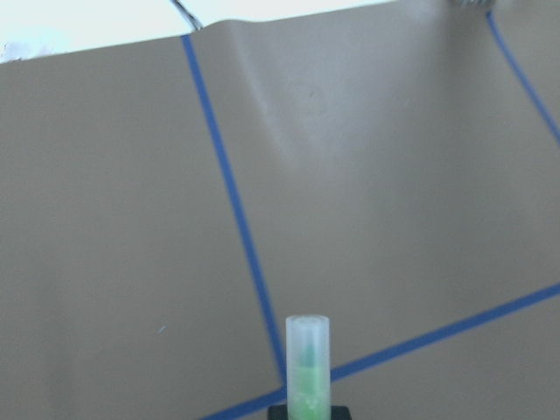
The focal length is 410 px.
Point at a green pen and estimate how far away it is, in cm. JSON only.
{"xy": [308, 353], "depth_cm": 15.6}
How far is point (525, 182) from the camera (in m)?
0.444
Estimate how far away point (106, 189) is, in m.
0.387
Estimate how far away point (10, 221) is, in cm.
36.5
